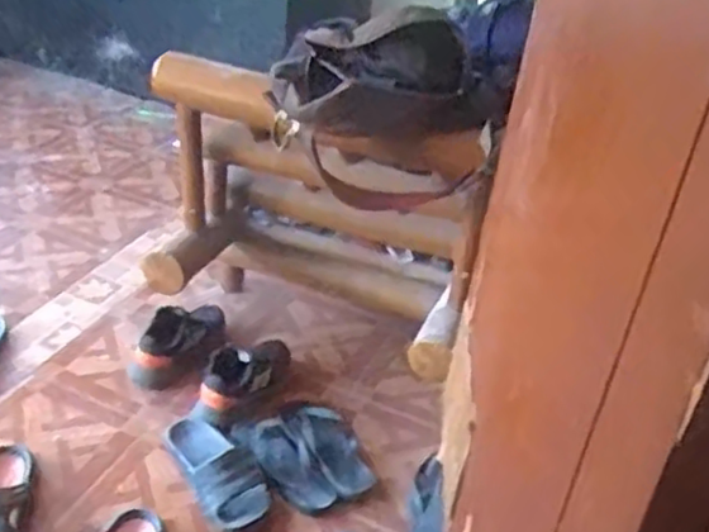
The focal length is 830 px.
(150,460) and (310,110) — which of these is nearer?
(310,110)

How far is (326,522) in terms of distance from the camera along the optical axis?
60.97 inches

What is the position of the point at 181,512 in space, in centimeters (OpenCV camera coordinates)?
(-32.0, 45.7, 153.2)

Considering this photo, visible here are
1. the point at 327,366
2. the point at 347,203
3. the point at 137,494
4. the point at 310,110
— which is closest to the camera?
the point at 310,110

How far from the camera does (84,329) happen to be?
6.620 feet

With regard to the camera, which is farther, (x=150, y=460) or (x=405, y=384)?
(x=405, y=384)

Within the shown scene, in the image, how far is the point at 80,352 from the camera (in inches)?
74.48

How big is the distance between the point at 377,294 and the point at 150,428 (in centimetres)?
65.8

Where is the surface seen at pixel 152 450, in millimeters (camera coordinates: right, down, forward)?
(-403, 369, 1645)

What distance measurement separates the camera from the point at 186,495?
1586 mm

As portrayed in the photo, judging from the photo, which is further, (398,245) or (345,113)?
(398,245)

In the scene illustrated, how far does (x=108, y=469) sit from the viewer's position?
160.8 centimetres

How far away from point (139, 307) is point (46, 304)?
0.953 feet

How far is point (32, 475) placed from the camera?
1511mm

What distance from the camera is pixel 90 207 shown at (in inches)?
105.68

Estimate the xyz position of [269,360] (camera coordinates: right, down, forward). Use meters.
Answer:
(-0.181, 0.200, 1.765)

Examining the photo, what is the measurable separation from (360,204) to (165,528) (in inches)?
30.28

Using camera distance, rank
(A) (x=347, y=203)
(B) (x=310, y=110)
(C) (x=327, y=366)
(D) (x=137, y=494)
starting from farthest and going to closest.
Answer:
(C) (x=327, y=366), (A) (x=347, y=203), (D) (x=137, y=494), (B) (x=310, y=110)

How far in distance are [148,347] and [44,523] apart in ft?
1.656

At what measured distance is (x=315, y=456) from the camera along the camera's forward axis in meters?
1.688

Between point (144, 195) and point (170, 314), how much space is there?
995mm

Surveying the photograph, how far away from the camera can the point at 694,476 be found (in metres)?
0.475

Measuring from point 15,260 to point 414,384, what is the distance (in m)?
1.185
